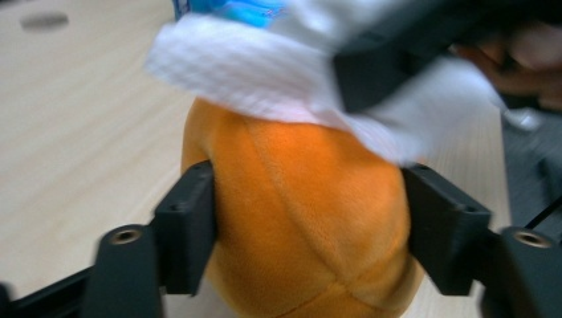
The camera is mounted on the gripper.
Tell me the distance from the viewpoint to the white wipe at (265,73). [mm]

It's roughly 83 millimetres from the lens.

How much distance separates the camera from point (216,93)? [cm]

Depth: 8.7 centimetres.

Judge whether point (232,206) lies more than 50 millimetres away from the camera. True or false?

true

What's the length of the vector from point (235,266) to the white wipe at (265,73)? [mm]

Close to 56 millimetres.

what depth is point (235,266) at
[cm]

I'd say 8.0 centimetres.

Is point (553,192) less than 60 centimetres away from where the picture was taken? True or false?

false

